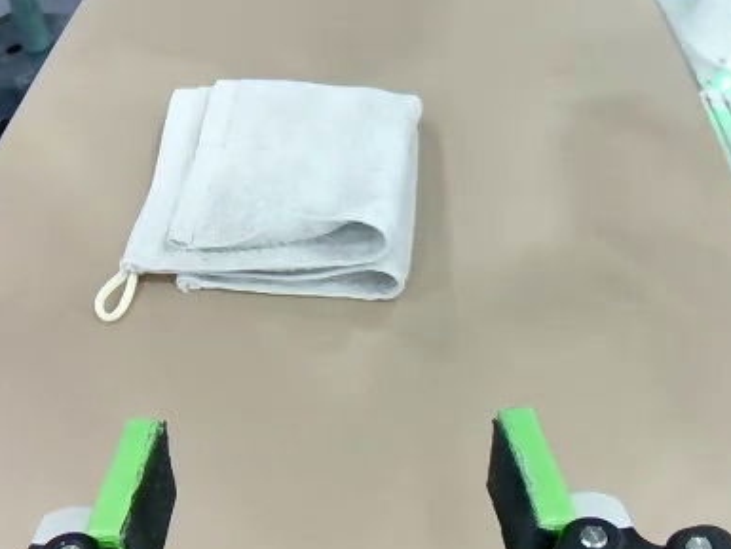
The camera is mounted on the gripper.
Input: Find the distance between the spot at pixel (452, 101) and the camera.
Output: 542 millimeters
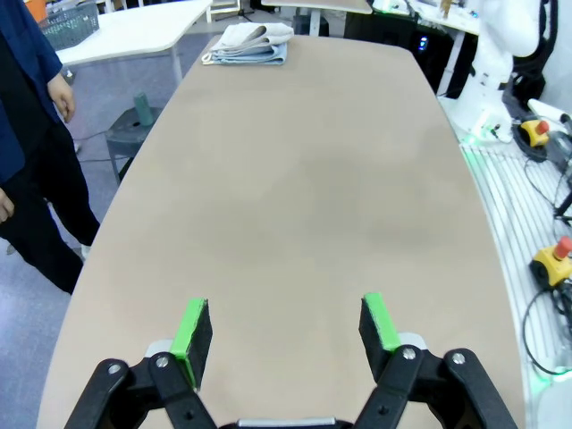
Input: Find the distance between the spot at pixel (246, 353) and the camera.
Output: 336 millimeters
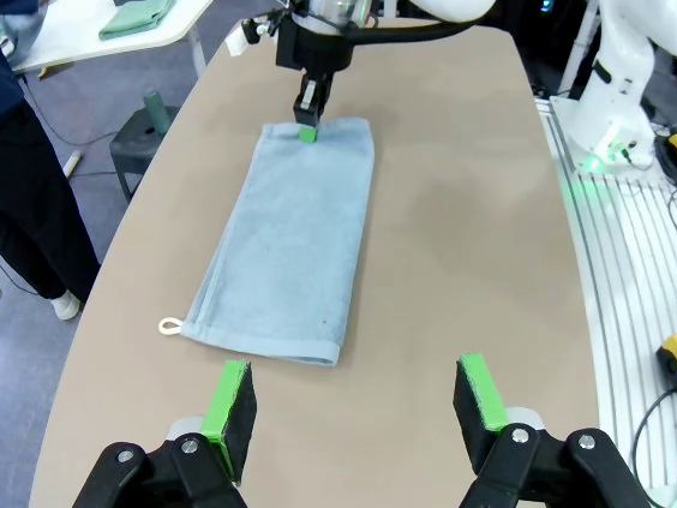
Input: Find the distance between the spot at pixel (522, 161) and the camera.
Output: 583 millimeters
